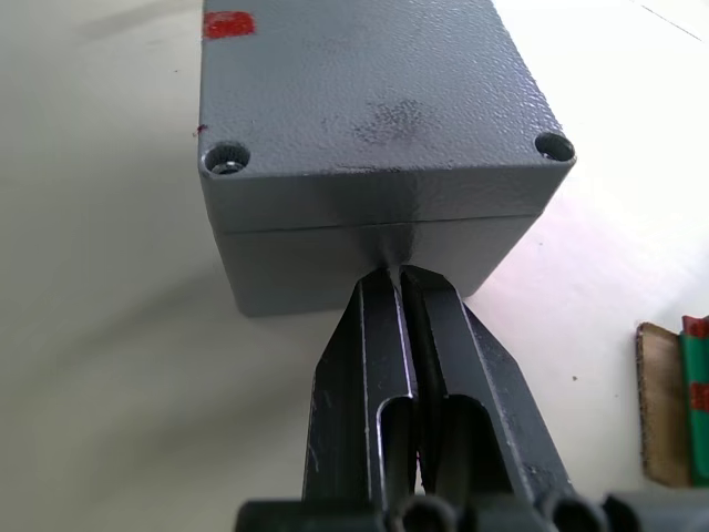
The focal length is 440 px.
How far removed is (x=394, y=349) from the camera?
0.072 meters

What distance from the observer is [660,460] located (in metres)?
0.105

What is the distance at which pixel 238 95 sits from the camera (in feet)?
0.258

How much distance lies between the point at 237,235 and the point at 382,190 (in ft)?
0.091

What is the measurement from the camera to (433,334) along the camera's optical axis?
7.4 cm

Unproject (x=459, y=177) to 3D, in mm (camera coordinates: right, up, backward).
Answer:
(18, 15, -76)

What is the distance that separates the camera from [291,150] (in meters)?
0.072

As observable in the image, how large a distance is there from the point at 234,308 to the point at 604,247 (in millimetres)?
113

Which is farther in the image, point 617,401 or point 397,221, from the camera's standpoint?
point 617,401

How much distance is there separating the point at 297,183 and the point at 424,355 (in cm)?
3.6

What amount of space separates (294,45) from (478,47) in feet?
0.129

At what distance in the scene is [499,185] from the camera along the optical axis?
8.0 cm

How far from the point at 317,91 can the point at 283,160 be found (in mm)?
19

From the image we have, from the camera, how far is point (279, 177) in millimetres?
69

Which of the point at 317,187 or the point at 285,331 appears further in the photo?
the point at 285,331

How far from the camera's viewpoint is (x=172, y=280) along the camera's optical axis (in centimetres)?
11.1

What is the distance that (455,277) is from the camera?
111 millimetres

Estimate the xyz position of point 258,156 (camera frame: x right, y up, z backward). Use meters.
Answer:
(-0.016, 0.017, -0.071)

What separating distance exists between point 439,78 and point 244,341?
7.4 cm

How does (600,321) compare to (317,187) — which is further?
(600,321)

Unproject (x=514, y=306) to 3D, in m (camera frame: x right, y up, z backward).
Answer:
(0.046, -0.012, -0.124)
